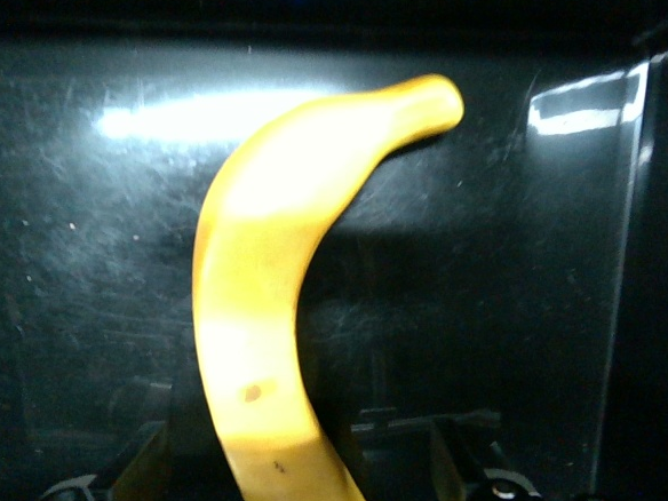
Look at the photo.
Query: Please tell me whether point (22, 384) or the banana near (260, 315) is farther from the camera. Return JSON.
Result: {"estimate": "point (22, 384)"}
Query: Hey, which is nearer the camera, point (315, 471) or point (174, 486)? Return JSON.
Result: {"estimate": "point (315, 471)"}
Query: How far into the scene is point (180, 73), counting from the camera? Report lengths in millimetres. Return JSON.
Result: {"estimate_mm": 153}
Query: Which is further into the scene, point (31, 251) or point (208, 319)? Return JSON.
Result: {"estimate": "point (31, 251)"}
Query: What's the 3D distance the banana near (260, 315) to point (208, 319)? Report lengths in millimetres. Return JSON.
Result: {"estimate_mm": 15}
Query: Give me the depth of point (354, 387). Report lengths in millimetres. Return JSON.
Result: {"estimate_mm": 175}
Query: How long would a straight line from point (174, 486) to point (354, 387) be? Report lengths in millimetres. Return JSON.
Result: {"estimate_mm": 85}
